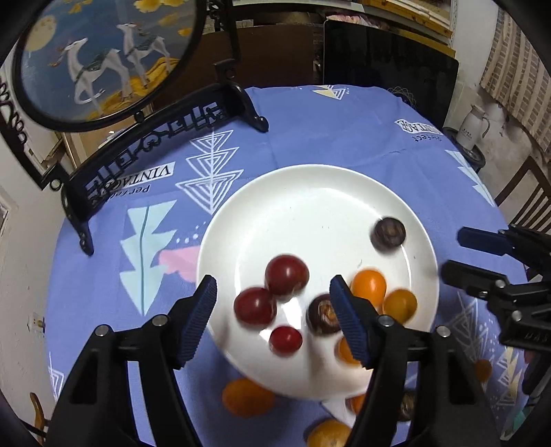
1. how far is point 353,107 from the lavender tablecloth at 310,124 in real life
14.2 cm
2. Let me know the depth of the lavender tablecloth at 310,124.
36.7 cm
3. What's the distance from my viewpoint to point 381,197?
23.9 cm
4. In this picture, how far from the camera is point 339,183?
25.5 cm
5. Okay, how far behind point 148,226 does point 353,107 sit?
14.3 cm
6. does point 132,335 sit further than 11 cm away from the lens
no
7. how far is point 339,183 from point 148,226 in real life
26.2 cm
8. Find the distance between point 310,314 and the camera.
17.6 cm
